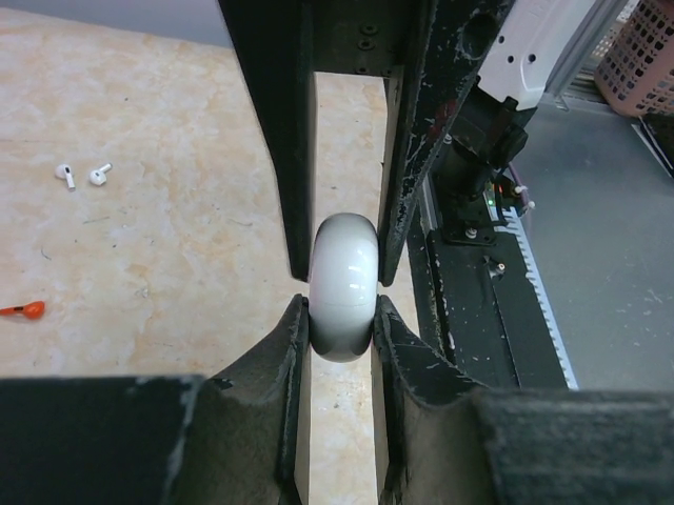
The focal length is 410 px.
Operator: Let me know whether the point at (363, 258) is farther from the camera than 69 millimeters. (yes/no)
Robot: Yes
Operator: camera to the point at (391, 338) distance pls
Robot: 103 millimeters
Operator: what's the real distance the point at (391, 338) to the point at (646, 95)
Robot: 850 millimeters
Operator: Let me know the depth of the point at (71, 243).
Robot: 391 millimeters
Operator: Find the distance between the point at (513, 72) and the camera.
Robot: 392 millimeters
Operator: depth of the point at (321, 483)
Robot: 315 millimeters
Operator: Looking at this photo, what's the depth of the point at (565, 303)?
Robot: 467 millimeters
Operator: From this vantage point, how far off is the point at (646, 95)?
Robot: 709 millimeters
